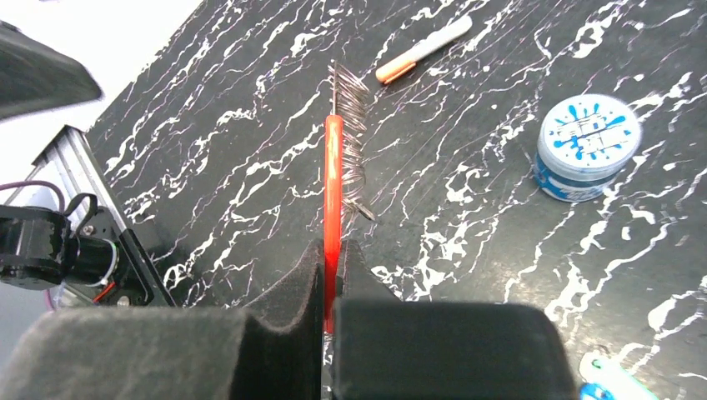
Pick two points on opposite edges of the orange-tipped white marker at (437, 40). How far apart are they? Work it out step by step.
Physical size ≈ 12.0 cm
Edges: (378, 79), (471, 18)
Size in the image = √((471 - 378)² + (79 - 18)²) = 111 px
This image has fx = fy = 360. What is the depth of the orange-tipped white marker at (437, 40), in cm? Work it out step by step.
Distance = focal length · physical size / size in the image = 360 · 12.0 / 111 = 38.9 cm
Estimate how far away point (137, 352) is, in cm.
3.0
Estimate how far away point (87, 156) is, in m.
0.60
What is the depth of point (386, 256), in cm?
36.1
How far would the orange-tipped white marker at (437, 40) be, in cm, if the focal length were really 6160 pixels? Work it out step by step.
Distance = focal length · physical size / size in the image = 6160 · 12.0 / 111 = 665.9 cm
